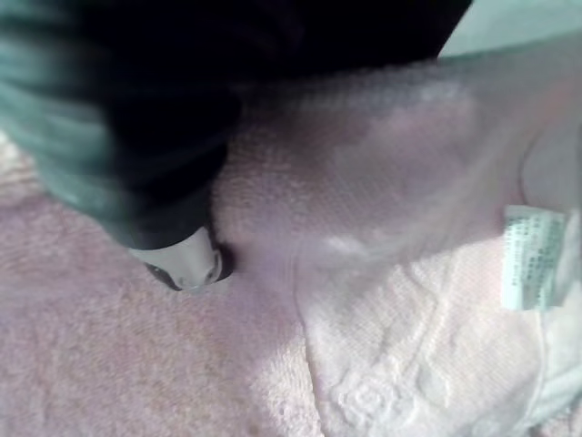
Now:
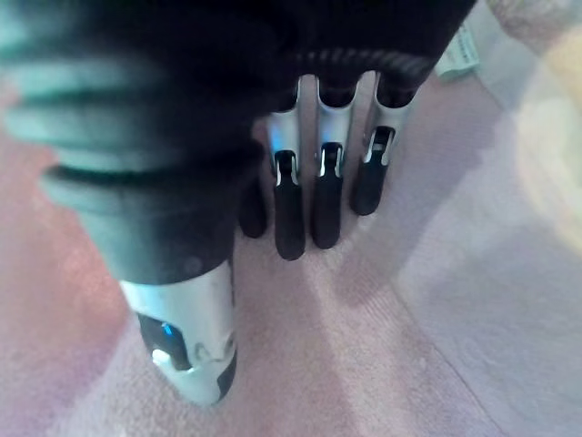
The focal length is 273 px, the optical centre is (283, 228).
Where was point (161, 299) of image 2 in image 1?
moved
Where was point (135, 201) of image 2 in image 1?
moved
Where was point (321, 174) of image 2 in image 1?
moved
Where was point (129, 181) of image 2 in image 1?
on the gripper
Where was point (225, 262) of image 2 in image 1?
on the gripper
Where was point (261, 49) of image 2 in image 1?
on the gripper
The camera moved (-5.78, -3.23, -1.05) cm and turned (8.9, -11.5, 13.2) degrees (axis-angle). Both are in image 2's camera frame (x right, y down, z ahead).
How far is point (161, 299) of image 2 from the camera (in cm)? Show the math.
Match in image 1: it moved, so can't triangulate
Estimated depth ≈ 6.7 cm
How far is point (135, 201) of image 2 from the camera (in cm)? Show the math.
Match in image 1: it moved, so can't triangulate
Estimated depth ≈ 5.3 cm
